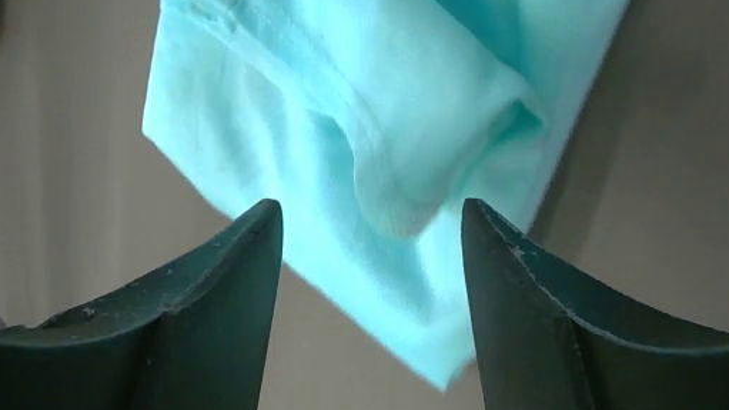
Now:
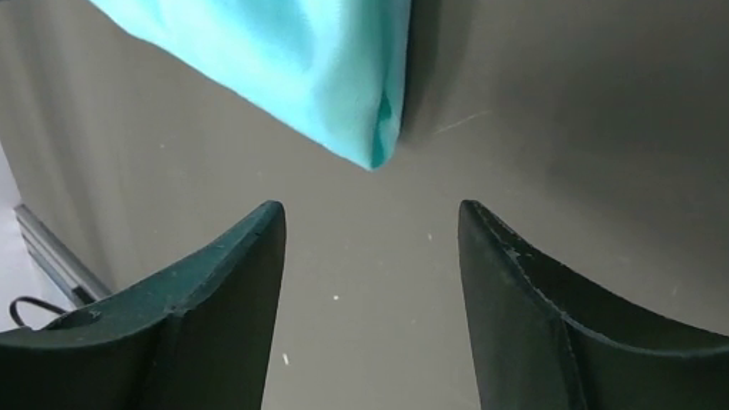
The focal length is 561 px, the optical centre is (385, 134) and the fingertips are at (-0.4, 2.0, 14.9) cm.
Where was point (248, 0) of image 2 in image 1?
[375, 250]
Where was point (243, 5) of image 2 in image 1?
[368, 252]
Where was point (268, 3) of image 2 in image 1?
[396, 255]
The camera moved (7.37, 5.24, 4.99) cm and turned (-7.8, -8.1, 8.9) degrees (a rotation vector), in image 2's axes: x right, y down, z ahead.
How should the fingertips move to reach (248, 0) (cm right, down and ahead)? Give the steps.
In image 1: (375, 250)
Lens distortion: small
Without the rotation = (375, 250) rotated by (7.8, 8.1, -8.9) degrees = (466, 167)
Shift in x = 466 - 248 = 218 px
Pixels from centre = 466 - 385 = 81 px
Depth = (focal length * move right - pixels from centre * move ahead) / shift = (561 * 7.37 - 81 * 4.99) / 218 = (4134.57 - 404.19) / 218 = 3730.38 / 218 = 17.1 cm
Right of the camera = (x - centre x) * depth / focal length = (248 - 385) * 17.1 / 561 = -4.2 cm
Down from the camera = (y - centre y) * depth / focal length = (0 - 134) * 17.1 / 561 = -4.1 cm
Offset = (right, down, depth) - fingertips = (-4.2, -4.1, 17.1) - (-0.4, 2.0, 14.9) = (-3.8, -6.1, 2.2) cm
Between the fingers? no
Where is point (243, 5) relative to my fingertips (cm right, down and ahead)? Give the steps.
In image 1: (368, 252)
Lens distortion: small
Without the rotation = (368, 252) rotated by (7.8, 8.1, -8.9) degrees = (459, 170)
Shift in x = 459 - 243 = 216 px
Pixels from centre = 459 - 385 = 74 px
Depth = (focal length * move right - pixels from centre * move ahead) / shift = (561 * 7.37 - 74 * 4.99) / 216 = (4134.57 - 369.26) / 216 = 3765.31 / 216 = 17.4 cm
Right of the camera = (x - centre x) * depth / focal length = (243 - 385) * 17.4 / 561 = -4.4 cm
Down from the camera = (y - centre y) * depth / focal length = (5 - 134) * 17.4 / 561 = -4.0 cm
Offset = (right, down, depth) - fingertips = (-4.4, -4.0, 17.4) - (-0.4, 2.0, 14.9) = (-4.0, -6.0, 2.5) cm
Between the fingers? no
